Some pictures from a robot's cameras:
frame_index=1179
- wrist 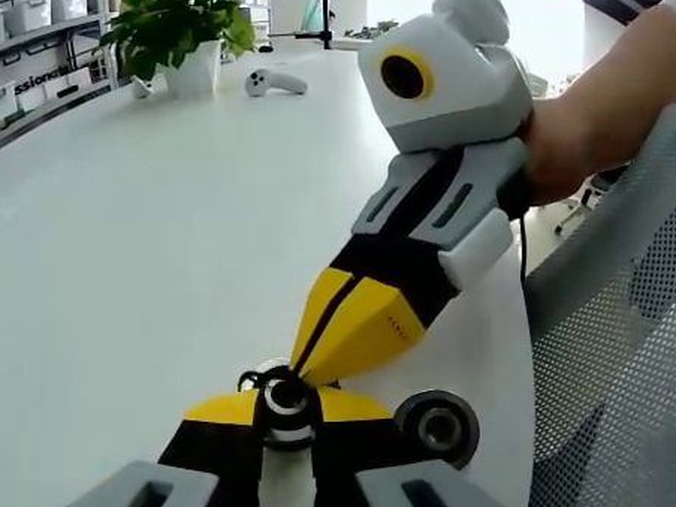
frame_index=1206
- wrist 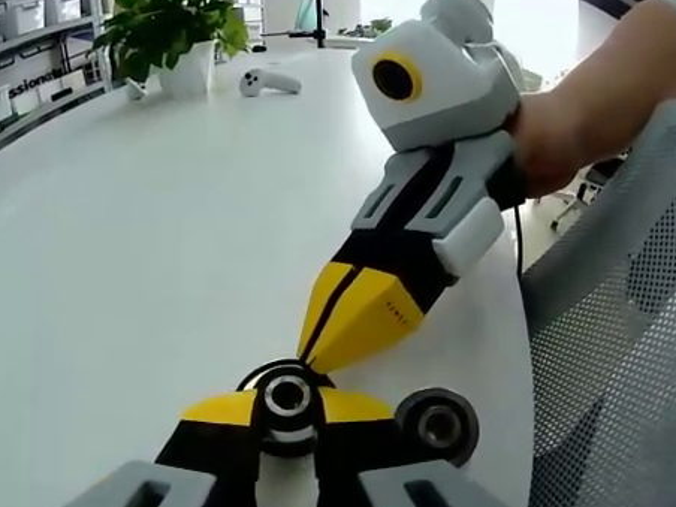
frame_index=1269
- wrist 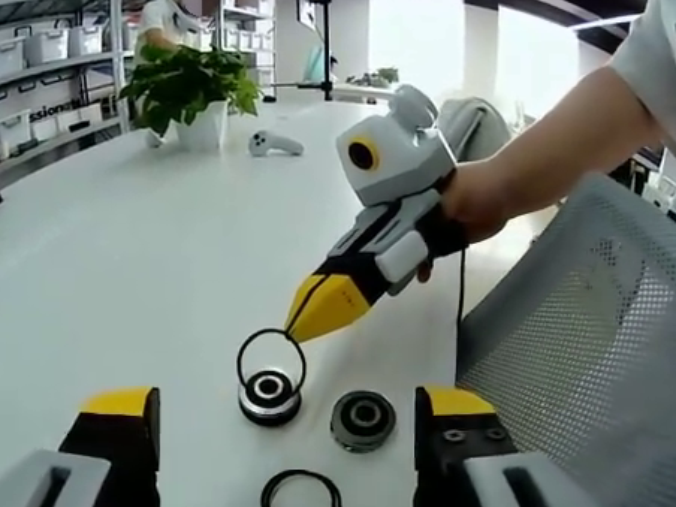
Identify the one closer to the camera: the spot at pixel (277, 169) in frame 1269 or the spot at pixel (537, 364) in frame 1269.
The spot at pixel (537, 364) in frame 1269.

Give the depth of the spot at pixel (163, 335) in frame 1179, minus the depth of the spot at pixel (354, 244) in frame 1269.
-7.4 cm.

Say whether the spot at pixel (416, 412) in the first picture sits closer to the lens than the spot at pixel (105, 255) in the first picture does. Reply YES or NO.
YES.

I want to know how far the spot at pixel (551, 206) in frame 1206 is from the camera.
Approximately 189.0 cm.

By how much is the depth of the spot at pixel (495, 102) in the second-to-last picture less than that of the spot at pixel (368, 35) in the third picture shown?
406.6 cm.

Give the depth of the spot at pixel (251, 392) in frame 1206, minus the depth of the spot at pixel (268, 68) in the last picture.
-374.6 cm.

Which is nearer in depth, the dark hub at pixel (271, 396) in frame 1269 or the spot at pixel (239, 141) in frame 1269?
The dark hub at pixel (271, 396) in frame 1269.

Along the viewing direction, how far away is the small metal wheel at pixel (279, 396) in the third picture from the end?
Approximately 12.2 cm.

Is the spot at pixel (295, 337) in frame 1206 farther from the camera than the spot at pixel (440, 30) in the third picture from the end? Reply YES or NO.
YES.

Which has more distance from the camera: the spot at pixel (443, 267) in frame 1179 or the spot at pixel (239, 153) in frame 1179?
The spot at pixel (239, 153) in frame 1179.

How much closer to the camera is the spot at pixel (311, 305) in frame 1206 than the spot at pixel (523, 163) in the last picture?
8.6 cm.

